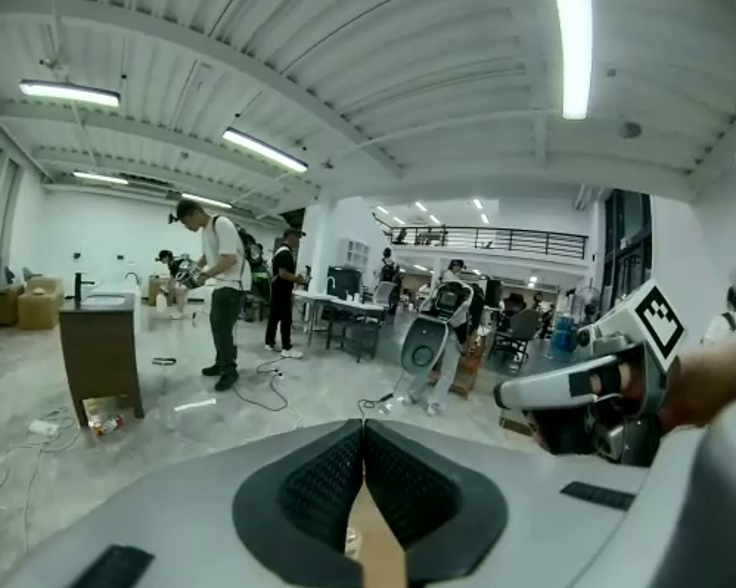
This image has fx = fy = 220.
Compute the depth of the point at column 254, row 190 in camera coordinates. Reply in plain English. The z-distance from the camera to the point at column 254, row 190 is 4.35 meters.
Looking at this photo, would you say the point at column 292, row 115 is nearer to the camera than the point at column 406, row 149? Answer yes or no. Yes
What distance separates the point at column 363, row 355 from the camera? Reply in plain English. The camera sees the point at column 363, row 355 at a depth of 3.41 meters.
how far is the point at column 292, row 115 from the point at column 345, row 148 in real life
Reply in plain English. Going straight from the point at column 345, row 148 to the point at column 292, row 115 covers 0.88 meters.
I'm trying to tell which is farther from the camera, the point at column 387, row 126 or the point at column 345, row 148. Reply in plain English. Depth comparison of the point at column 387, row 126 and the point at column 345, row 148: the farther is the point at column 345, row 148.
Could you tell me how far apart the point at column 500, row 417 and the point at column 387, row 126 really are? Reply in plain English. As the crow flies, the point at column 500, row 417 to the point at column 387, row 126 is 3.46 meters.
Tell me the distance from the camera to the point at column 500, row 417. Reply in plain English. The point at column 500, row 417 is at a depth of 1.90 meters.
